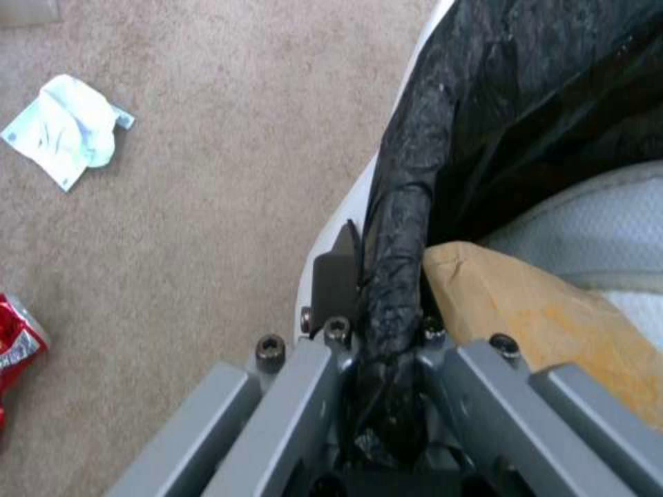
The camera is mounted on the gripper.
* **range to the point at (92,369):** 339 mm
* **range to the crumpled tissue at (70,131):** 388 mm
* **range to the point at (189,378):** 352 mm
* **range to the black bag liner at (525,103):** 126 mm
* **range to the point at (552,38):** 119 mm
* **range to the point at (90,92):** 403 mm
